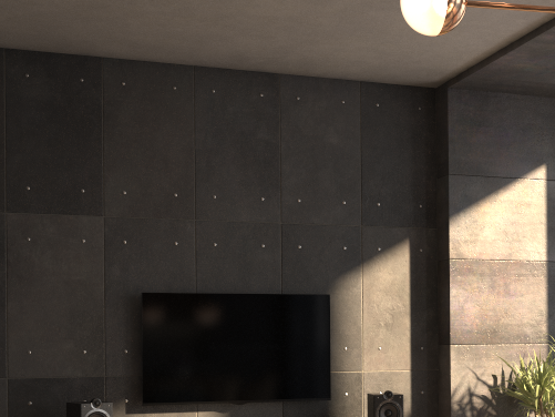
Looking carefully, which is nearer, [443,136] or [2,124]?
[2,124]

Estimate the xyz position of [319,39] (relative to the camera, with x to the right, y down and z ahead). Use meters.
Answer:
(0.26, -1.01, 6.12)

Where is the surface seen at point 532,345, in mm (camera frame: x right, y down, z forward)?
(1840, 977, 6904)

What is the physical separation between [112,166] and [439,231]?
2.31 meters

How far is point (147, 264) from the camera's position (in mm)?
6440

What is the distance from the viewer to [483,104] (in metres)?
7.04

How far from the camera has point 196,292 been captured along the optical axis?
6.50 metres

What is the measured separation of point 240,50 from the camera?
637cm

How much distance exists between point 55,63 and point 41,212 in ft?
3.08

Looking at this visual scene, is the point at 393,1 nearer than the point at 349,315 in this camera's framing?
Yes

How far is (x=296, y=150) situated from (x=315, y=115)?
0.92 ft

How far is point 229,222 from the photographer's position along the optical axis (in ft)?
21.7

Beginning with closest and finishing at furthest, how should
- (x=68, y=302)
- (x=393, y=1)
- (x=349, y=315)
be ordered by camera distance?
(x=393, y=1), (x=68, y=302), (x=349, y=315)

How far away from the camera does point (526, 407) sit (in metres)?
6.83

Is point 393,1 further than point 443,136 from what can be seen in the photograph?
No

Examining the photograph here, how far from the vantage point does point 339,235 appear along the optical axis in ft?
22.4

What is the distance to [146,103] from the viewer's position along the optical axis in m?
6.58

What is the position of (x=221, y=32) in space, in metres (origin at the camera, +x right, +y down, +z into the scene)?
(-0.32, -1.02, 6.03)

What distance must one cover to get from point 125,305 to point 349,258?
61.6 inches

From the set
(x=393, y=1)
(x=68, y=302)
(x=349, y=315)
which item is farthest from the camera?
(x=349, y=315)

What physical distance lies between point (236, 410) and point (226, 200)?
1.40 meters

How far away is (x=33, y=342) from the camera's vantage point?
618 cm

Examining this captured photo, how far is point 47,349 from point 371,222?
2.35 meters
